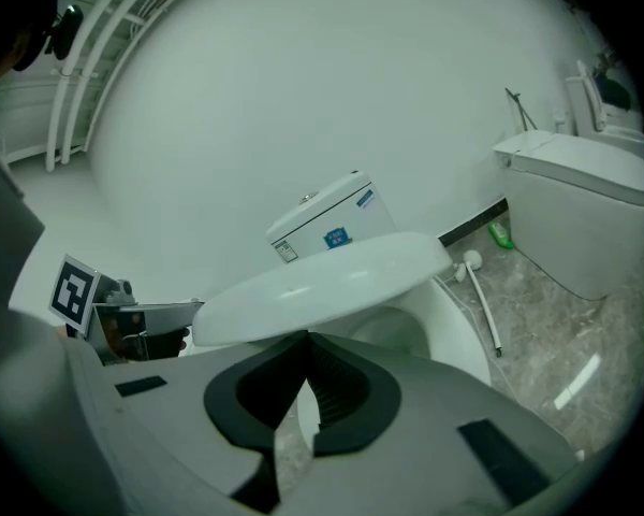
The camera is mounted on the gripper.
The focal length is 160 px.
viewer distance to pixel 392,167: 27.3 in.
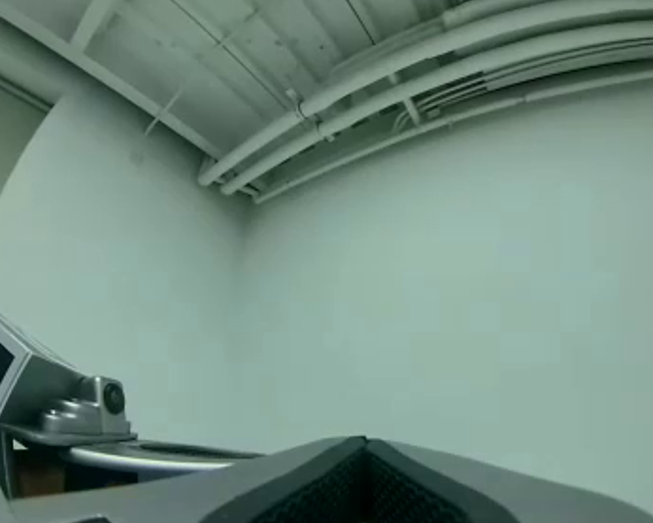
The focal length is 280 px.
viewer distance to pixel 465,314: 41.6 in.
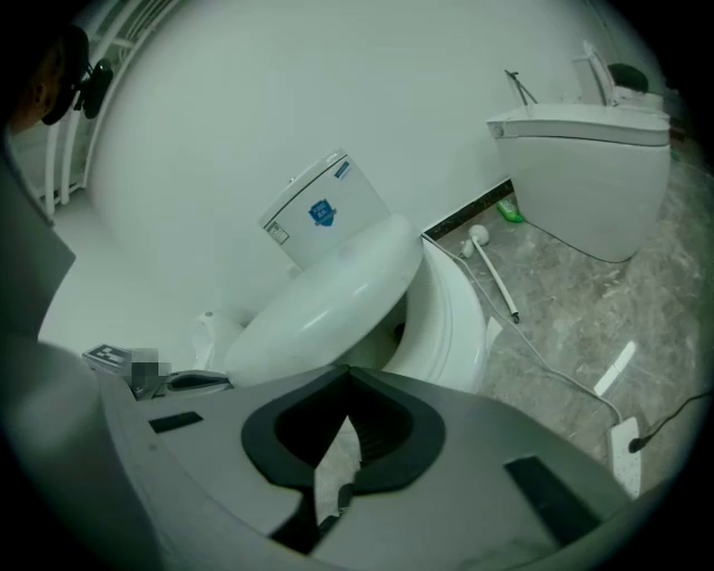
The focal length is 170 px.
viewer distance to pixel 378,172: 29.2 in.
